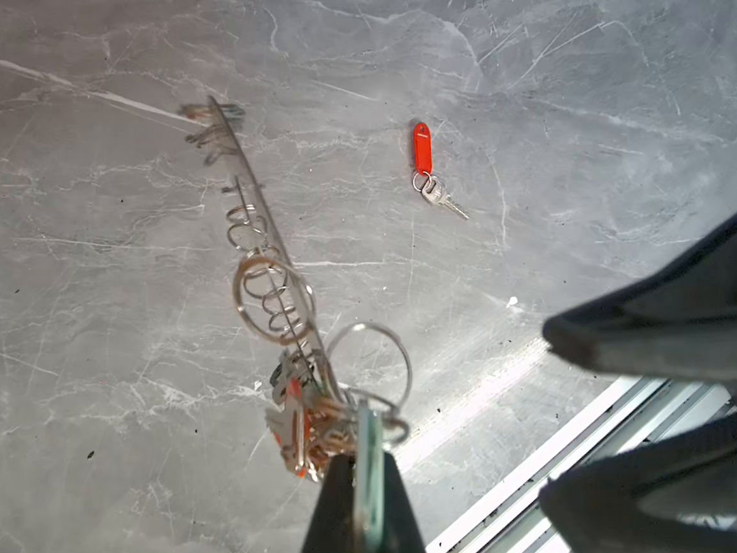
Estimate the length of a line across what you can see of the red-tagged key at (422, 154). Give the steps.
Physical size ≈ 4.5 cm
Opposite edges: (420, 123), (424, 173)
Size in the image = √((424 − 420)² + (173 − 123)²) = 50 px
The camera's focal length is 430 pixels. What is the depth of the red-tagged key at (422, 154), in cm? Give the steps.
Distance from the camera = focal length × physical size / size in the image = 430 × 4.5 / 50 = 38.7 cm
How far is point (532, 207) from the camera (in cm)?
43.0
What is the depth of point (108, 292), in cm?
35.8
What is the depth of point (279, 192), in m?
0.389
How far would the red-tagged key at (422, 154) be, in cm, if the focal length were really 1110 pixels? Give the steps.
Distance from the camera = focal length × physical size / size in the image = 1110 × 4.5 / 50 = 99.9 cm
